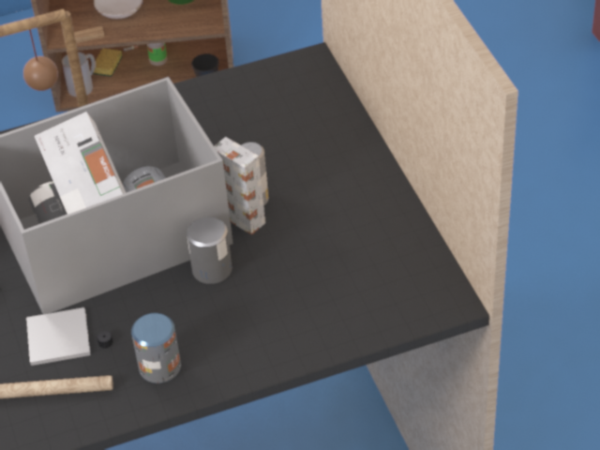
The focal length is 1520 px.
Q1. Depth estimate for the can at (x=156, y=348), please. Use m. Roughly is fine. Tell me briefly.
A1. Approximately 2.6 metres.

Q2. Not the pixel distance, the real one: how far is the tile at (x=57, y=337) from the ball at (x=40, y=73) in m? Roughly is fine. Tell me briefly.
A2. Looks like 0.5 metres.

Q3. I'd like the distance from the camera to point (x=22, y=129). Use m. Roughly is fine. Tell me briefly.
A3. Looks like 2.8 metres.

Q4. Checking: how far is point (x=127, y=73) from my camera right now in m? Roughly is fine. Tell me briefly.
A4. 4.6 metres.

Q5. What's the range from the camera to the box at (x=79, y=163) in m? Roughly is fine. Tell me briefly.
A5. 2.7 metres or so.

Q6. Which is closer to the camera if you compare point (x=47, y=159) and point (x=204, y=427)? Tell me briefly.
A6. Point (x=47, y=159), I think.

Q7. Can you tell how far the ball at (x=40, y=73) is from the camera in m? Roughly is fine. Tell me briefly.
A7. Roughly 2.9 metres from the viewpoint.

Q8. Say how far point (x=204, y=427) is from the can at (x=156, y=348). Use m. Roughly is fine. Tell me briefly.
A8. About 1.1 metres.

